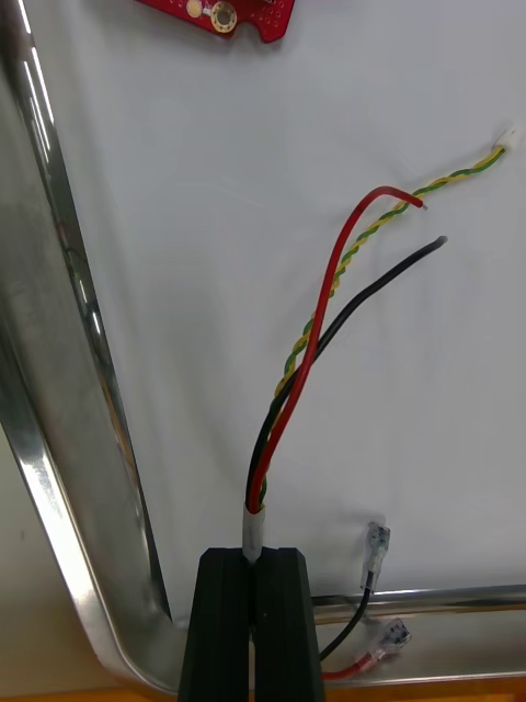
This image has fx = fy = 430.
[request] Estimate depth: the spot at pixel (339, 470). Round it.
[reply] 15 centimeters
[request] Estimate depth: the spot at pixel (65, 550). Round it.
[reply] 13 centimeters
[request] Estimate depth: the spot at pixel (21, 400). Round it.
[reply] 11 centimeters
